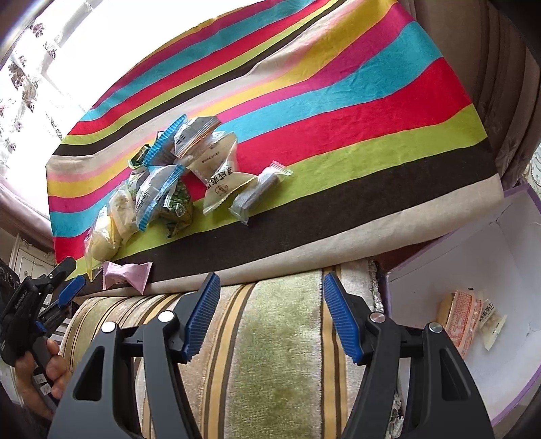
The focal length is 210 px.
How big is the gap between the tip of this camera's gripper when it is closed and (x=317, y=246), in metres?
0.050

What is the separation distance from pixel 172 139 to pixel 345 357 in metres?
0.280

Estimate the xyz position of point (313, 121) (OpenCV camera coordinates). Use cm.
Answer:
(5.0, -12.5, 22.5)

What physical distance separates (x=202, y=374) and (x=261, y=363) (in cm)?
3.7

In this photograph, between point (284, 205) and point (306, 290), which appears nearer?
point (306, 290)

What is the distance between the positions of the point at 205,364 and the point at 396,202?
0.187 metres

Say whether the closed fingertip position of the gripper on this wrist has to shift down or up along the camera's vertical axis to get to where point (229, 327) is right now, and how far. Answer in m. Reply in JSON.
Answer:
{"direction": "down", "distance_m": 0.032}

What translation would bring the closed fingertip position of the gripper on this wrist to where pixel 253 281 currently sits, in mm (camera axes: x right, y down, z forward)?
(-16, 11, 42)

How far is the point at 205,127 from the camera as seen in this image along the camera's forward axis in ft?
0.628

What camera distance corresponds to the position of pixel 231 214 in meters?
0.202

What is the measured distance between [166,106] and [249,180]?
0.392 meters

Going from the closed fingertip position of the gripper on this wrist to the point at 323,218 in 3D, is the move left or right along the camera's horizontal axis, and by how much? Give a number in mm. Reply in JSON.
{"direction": "right", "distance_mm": 42}

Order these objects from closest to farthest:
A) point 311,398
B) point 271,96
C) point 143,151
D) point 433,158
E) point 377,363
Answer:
point 377,363 < point 311,398 < point 433,158 < point 271,96 < point 143,151

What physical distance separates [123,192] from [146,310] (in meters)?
0.177

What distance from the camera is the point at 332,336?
11.2 centimetres

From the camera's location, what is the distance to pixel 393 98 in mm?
197

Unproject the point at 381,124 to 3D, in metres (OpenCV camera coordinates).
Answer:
(0.124, -0.114, 0.191)

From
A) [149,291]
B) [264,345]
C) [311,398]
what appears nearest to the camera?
[311,398]

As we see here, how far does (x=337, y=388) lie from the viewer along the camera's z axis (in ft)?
0.275

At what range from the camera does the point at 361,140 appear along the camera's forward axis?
191mm

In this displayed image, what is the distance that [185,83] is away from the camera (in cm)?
40.1

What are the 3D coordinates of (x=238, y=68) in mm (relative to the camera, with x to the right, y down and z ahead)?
(-75, -351, 367)

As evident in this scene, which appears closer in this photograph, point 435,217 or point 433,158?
point 435,217

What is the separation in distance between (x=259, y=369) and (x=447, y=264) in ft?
0.960

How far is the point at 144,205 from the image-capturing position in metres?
0.190

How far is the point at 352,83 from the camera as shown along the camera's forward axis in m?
0.229
